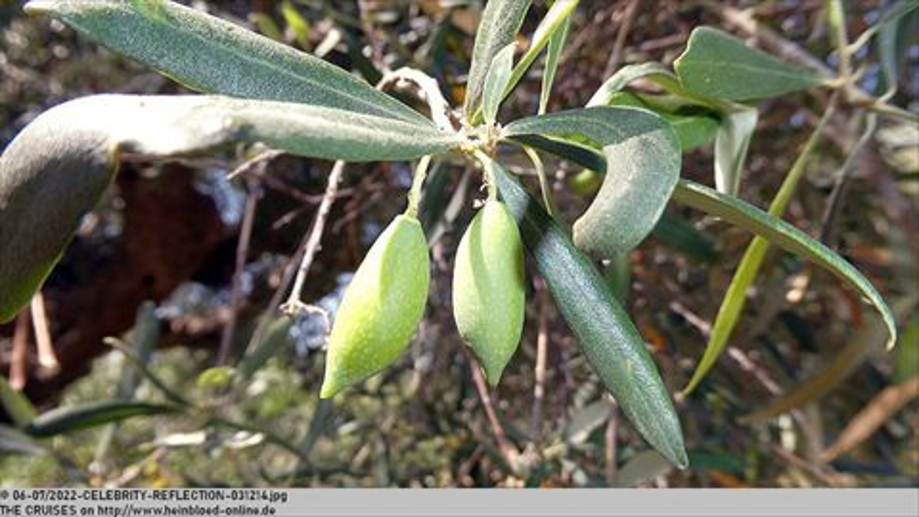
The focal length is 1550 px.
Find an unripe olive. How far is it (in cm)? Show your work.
Location: (380, 307)
Edge pixels: (328, 397), (418, 223)
Size in the image = √((418 - 328)² + (397 - 223)²) = 196 px
Physical size ≈ 2.1 cm
Distance = focal length × physical size / size in the image = 1550 × 2.1 / 196 = 16.6 cm
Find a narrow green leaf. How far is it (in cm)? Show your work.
Location: (596, 322)
Edge pixels: (493, 161), (684, 464)
Size in the image = √((684 - 493)² + (464 - 161)²) = 358 px
Physical size ≈ 4.1 cm
Distance = focal length × physical size / size in the image = 1550 × 4.1 / 358 = 17.8 cm
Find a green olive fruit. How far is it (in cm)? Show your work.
Location: (491, 288)
Edge pixels: (491, 200), (493, 385)
Size in the image = √((493 - 491)² + (385 - 200)²) = 185 px
Physical size ≈ 2.0 cm
Distance = focal length × physical size / size in the image = 1550 × 2.0 / 185 = 16.8 cm
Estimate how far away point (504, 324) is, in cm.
16.6
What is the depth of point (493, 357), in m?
0.17
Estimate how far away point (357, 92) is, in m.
0.18
